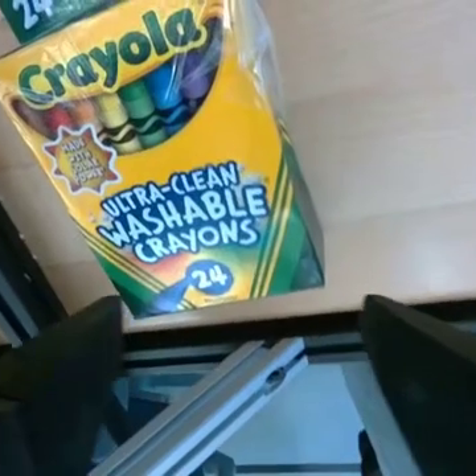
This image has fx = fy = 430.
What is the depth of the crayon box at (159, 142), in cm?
12.9
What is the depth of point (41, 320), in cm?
20.8
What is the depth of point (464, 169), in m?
0.14
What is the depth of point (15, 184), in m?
0.17
